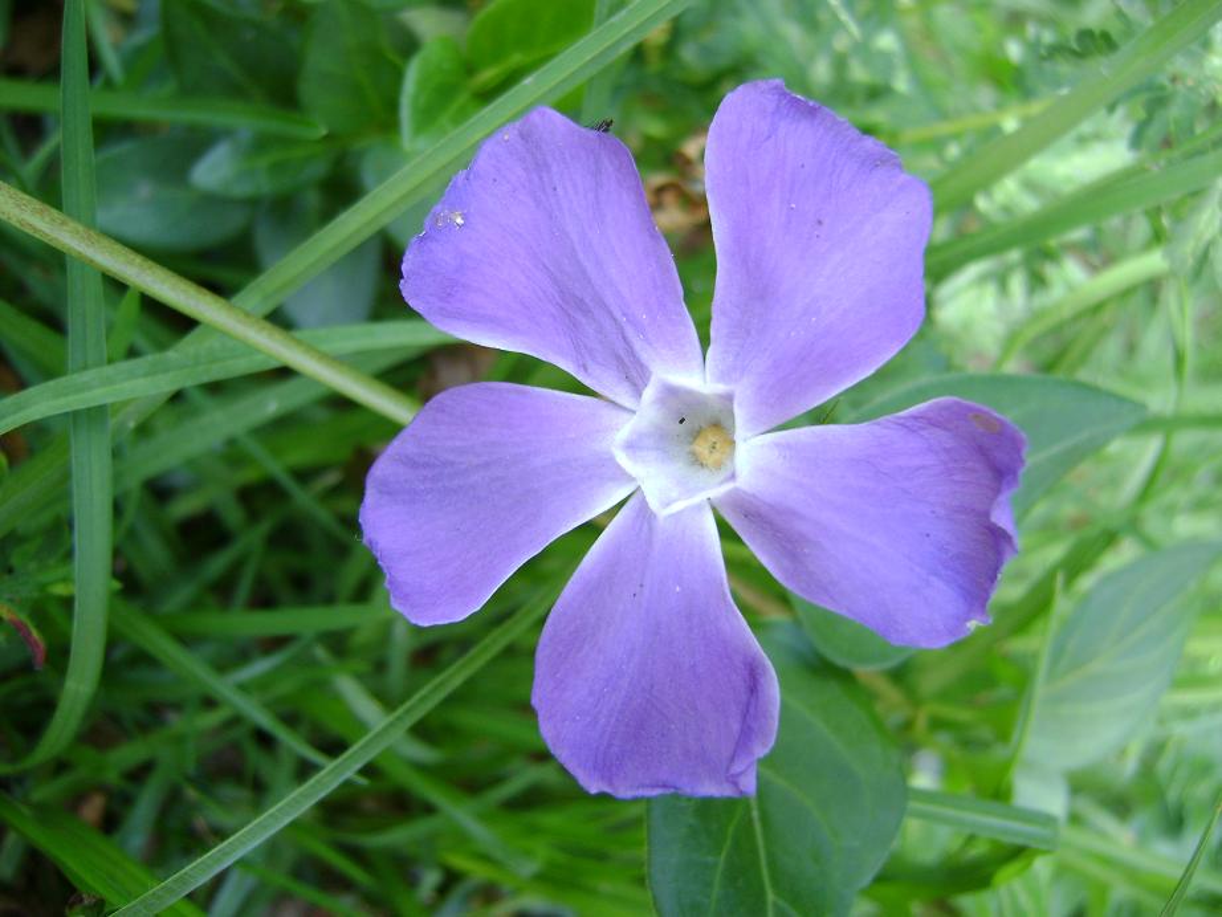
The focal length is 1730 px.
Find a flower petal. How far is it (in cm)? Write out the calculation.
Pixel: (806, 252)
Edges: (803, 98), (811, 406)
Size in the image = sqrt((811 - 803)^2 + (406 - 98)^2) = 308 px
Physical size ≈ 2.0 cm
Depth = focal length * physical size / size in the image = 1730 * 2.0 / 308 = 11.2 cm
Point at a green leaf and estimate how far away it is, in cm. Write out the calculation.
Pixel: (1037, 415)
Edges: (870, 404), (1132, 426)
Size in the image = sqrt((1132 - 870)^2 + (426 - 404)^2) = 263 px
Physical size ≈ 2.0 cm
Depth = focal length * physical size / size in the image = 1730 * 2.0 / 263 = 13.2 cm
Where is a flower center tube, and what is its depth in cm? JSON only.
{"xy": [680, 443], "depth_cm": 12.2}
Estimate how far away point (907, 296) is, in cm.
10.9
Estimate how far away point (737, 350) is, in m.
0.12
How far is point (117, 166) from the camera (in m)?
0.15
